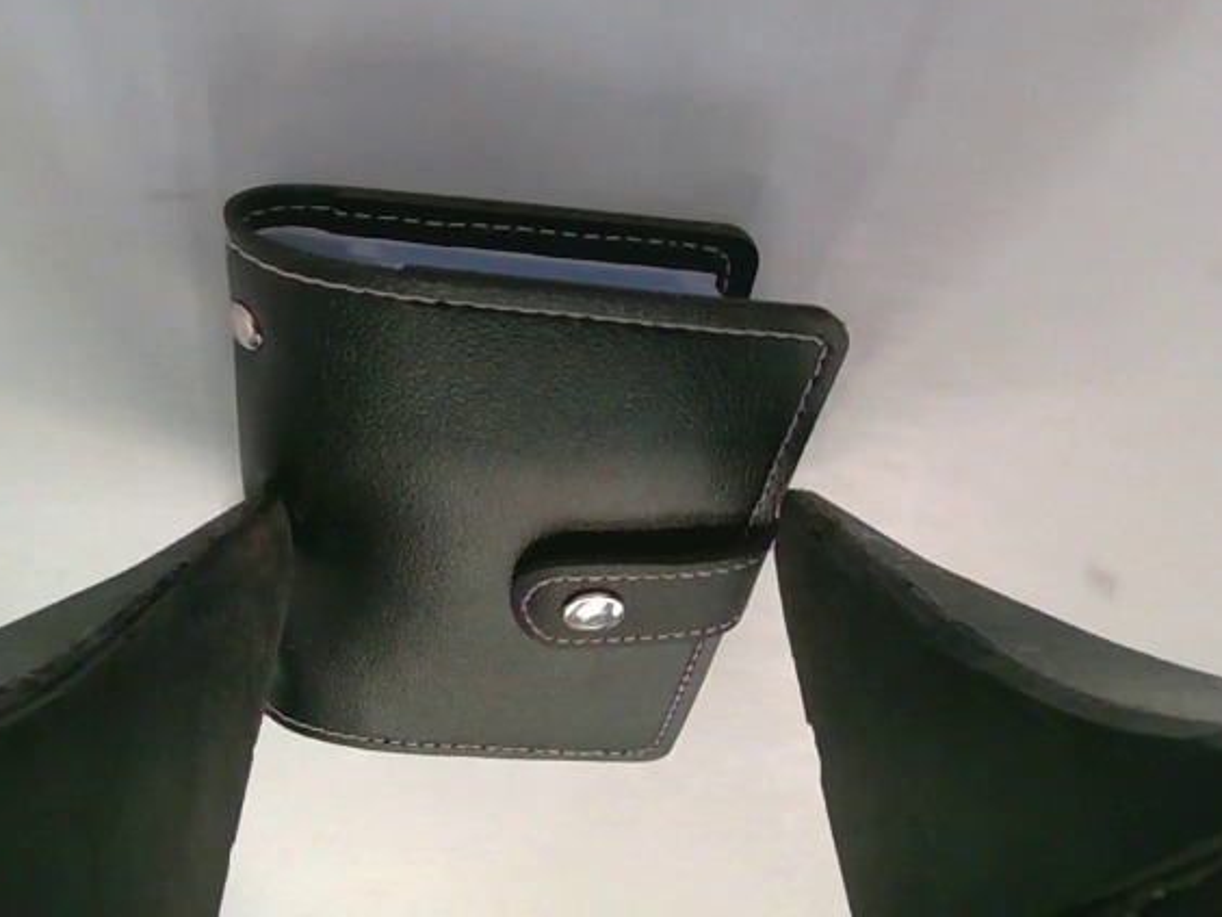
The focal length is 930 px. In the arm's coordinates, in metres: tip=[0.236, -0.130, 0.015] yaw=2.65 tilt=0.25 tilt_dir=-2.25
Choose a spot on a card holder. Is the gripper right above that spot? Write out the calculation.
Card holder: pixel (521, 438)
Spot straight below the gripper: (532, 511)
Error right in the image ~ -0.002 m
Error up in the image ~ 0.022 m
Image right, in the arm's axes = (cos(yaw), sin(yaw)) = (cos(2.65), sin(2.65)) = (-0.882, 0.472)
Image up, in the arm's axes = (-sin(yaw), cos(yaw)) = (-0.472, -0.882)
Move = error right * image right + error up * image up = -0.002 * (-0.882, 0.472) + 0.022 * (-0.472, -0.882) = (-0.009, -0.020) m
New position = tip + move = (0.236, -0.130) + (-0.009, -0.020) = (0.227, -0.150) m
Length of the move = sqrt((-0.009)**2 + (-0.020)**2) = 0.022 m
Lined up (within 0.02 m)? 0.022 >= 0.02, so no
